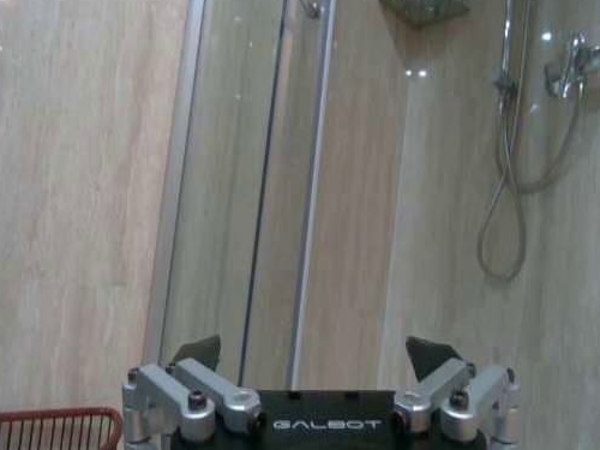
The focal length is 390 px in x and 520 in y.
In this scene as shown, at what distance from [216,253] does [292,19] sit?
51.6 cm

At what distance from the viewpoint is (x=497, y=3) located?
1.252m

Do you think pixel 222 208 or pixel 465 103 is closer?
pixel 222 208

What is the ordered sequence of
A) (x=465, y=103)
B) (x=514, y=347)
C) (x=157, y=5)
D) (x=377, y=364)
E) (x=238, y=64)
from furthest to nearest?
(x=377, y=364), (x=465, y=103), (x=514, y=347), (x=238, y=64), (x=157, y=5)

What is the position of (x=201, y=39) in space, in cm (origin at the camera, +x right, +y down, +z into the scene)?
(-23.9, -33.8, 93.5)

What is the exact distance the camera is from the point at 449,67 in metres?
1.361

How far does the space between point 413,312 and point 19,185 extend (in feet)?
3.755

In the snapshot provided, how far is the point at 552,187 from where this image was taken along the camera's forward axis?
3.507 feet

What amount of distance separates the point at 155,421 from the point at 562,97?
124.2cm

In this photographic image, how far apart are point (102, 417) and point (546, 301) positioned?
3.662 ft

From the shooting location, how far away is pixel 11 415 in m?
0.757

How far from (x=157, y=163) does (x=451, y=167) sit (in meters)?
0.927

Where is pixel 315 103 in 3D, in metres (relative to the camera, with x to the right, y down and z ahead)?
(0.023, -0.142, 0.605)

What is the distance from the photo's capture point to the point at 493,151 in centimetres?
120.3

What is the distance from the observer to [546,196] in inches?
42.40

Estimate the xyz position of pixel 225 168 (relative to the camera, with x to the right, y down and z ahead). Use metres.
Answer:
(-0.195, -0.111, 1.014)

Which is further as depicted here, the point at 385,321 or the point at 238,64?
the point at 385,321

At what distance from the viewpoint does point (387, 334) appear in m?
1.416

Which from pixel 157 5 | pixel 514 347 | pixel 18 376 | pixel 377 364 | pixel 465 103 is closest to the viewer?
pixel 18 376

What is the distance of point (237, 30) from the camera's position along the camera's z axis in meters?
0.999

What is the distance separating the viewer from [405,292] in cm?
138.2

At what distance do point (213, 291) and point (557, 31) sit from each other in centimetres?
109.8
